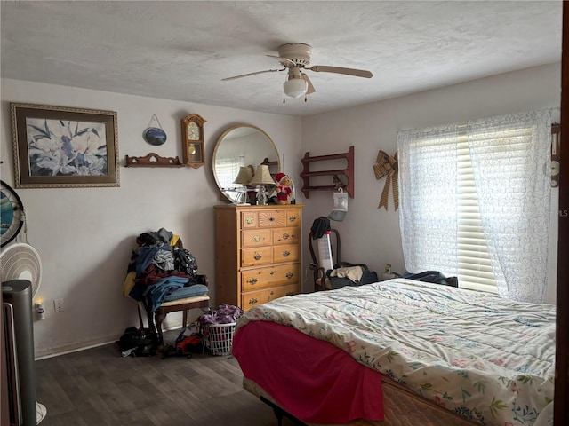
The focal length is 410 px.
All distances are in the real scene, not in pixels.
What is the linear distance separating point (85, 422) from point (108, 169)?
2229 mm

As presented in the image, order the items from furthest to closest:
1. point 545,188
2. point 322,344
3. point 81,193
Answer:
point 81,193 > point 545,188 > point 322,344

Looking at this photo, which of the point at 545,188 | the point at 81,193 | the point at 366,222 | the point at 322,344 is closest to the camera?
the point at 322,344

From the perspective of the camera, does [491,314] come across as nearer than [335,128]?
Yes

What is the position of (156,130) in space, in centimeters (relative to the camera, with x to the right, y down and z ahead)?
(-131, -84, 418)

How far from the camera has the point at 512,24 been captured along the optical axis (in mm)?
2383

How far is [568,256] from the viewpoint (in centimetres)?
76

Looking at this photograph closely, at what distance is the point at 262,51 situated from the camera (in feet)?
9.11

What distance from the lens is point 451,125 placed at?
3.74 meters

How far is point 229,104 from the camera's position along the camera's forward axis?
4.52 meters

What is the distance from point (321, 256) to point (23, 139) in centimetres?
307

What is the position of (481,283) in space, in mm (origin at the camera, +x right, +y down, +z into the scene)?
(1748, 628, 3643)

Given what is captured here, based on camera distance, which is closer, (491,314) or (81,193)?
(491,314)

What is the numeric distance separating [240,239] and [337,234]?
124 cm

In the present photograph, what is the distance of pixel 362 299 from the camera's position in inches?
110

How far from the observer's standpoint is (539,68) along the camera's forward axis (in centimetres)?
320

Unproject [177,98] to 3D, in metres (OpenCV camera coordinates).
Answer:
(-1.10, -1.18, 4.21)

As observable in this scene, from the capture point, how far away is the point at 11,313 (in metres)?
2.19

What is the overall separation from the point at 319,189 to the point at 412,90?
1.66m

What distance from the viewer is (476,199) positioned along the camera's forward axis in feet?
11.9

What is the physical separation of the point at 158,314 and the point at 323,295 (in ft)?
5.25

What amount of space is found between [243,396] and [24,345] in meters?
1.44

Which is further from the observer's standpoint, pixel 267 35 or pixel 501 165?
pixel 501 165
